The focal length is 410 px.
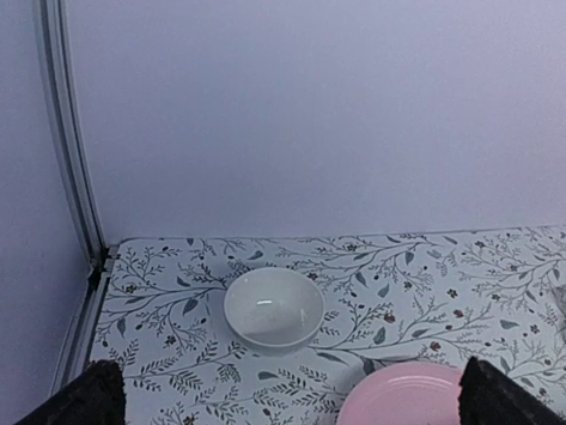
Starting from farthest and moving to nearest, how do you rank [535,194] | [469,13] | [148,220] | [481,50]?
[535,194]
[148,220]
[481,50]
[469,13]

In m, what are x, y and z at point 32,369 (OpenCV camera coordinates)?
(-0.297, 0.192, 0.402)

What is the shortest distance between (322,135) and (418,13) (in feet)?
0.680

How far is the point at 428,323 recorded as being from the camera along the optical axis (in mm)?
523

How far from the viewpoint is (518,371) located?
1.487ft

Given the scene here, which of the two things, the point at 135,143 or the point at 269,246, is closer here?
the point at 135,143

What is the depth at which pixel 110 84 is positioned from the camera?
468mm

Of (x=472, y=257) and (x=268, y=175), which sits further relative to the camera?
(x=472, y=257)

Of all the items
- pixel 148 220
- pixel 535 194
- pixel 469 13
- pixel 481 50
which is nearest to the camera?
pixel 469 13

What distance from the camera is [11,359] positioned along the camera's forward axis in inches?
14.00

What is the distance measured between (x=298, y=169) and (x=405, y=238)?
0.749ft

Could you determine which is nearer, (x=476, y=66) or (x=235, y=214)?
(x=476, y=66)

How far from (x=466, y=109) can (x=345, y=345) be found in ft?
1.208

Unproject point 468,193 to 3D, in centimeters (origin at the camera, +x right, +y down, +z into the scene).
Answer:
(30.9, -2.9, 63.3)

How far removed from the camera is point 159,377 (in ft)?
1.431

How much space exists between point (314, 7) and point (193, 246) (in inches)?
15.20

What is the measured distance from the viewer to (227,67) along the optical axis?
474mm

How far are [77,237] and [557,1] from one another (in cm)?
79.0

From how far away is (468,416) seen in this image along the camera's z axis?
89 millimetres

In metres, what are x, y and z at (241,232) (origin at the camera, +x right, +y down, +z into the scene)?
(-0.065, 0.032, 0.636)

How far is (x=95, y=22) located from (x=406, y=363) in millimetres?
547

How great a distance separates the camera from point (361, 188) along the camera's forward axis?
0.606 meters

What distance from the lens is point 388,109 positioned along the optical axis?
1.730 feet
